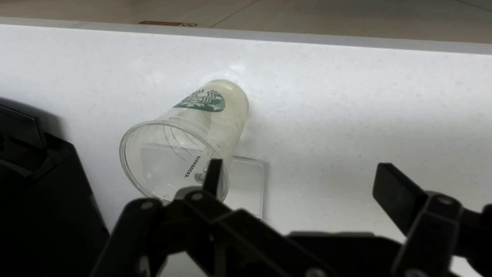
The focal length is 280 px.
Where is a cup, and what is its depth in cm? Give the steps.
Location: (170, 145)
Endpoints: (136, 125), (234, 150)
Span in pixels = √((234 - 136)² + (150 - 125)²) = 101 px
Real span ≈ 9.3 cm
Distance = focal length × real span / span in pixels = 280 × 9.3 / 101 = 25.8 cm
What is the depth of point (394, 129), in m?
0.314
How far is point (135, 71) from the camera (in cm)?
35.8
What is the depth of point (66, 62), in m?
0.379
